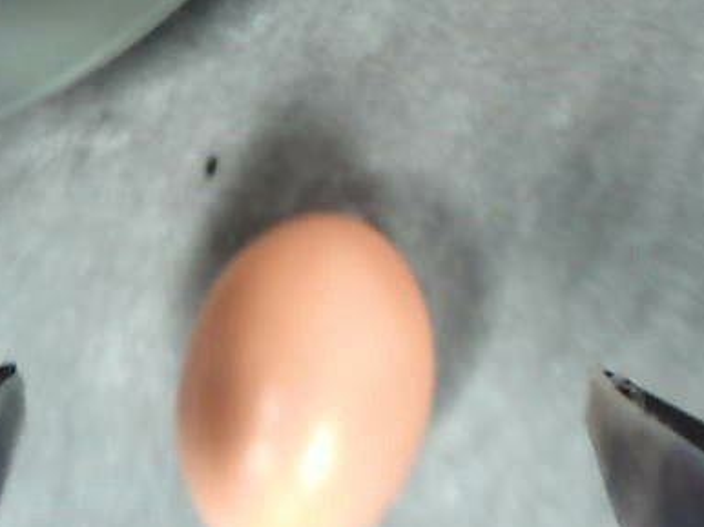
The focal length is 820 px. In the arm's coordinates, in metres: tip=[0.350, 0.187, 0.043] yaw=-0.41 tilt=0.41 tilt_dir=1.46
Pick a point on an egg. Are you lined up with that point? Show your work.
Egg: pixel (303, 389)
Going straight down, the gripper lands at: (322, 387)
Error right in the image ≈ -0.003 m
Error up in the image ≈ 0.001 m
Image right, in the arm's axes = (cos(yaw), sin(yaw)) = (cos(-0.41), sin(-0.41)) = (0.917, -0.399)
Image up, in the arm's axes = (-sin(yaw), cos(yaw)) = (0.399, 0.917)
Move = error right * image right + error up * image up = -0.003 * (0.917, -0.399) + 0.001 * (0.399, 0.917) = (-0.002, 0.002) m
New position = tip + move = (0.350, 0.187) + (-0.002, 0.002) = (0.348, 0.189) m
Distance to move = sqrt((-0.002)^2 + 0.002^2) = 0.003 m
Lined up (within 0.02 m)? 0.003 < 0.02, so yes
